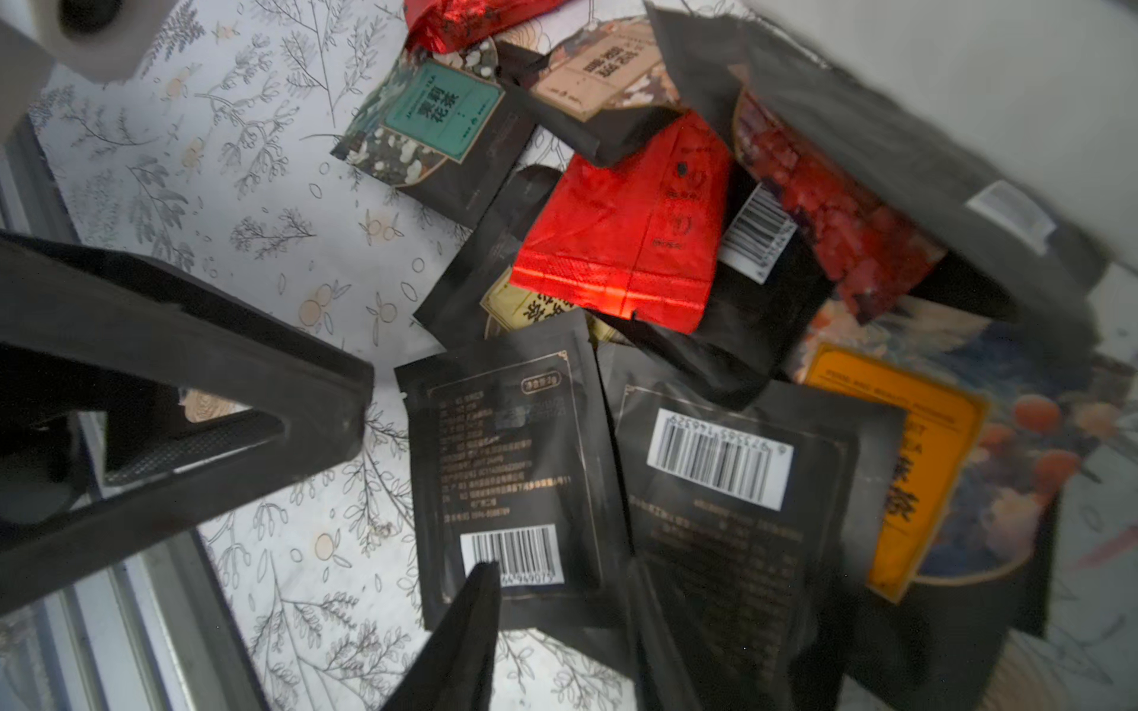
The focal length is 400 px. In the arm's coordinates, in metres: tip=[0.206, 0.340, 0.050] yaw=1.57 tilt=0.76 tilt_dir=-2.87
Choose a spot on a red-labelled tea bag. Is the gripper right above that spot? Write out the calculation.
Red-labelled tea bag: pixel (622, 240)
Where the gripper would land: (590, 557)
Gap right in the image ≈ 0.016 m
Gap up in the image ≈ 0.081 m
Image right, in the arm's axes = (cos(yaw), sin(yaw)) = (cos(1.57), sin(1.57)) = (0.001, 1.000)
Image up, in the arm's axes = (-sin(yaw), cos(yaw)) = (-1.000, 0.001)
Move = gap right × image right + gap up × image up = 0.016 × (0.001, 1.000) + 0.081 × (-1.000, 0.001) = (-0.081, 0.016) m
Goal = tip + move = (0.206, 0.340) + (-0.081, 0.016) = (0.125, 0.356) m
Distance to move = √((-0.081)² + 0.016²) = 0.083 m
Lined up (within 0.02 m)? 0.083 ≥ 0.02, so no
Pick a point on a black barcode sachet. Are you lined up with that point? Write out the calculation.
Black barcode sachet: pixel (713, 455)
Where the gripper would land: (590, 557)
Gap right in the image ≈ 0.037 m
Gap up in the image ≈ 0.028 m
Image right, in the arm's axes = (cos(yaw), sin(yaw)) = (cos(1.57), sin(1.57)) = (0.001, 1.000)
Image up, in the arm's axes = (-sin(yaw), cos(yaw)) = (-1.000, 0.001)
Move = gap right × image right + gap up × image up = 0.037 × (0.001, 1.000) + 0.028 × (-1.000, 0.001) = (-0.028, 0.037) m
Goal = tip + move = (0.206, 0.340) + (-0.028, 0.037) = (0.178, 0.377) m
Distance to move = √((-0.028)² + 0.037²) = 0.046 m
Lined up (within 0.02 m)? 0.046 ≥ 0.02, so no
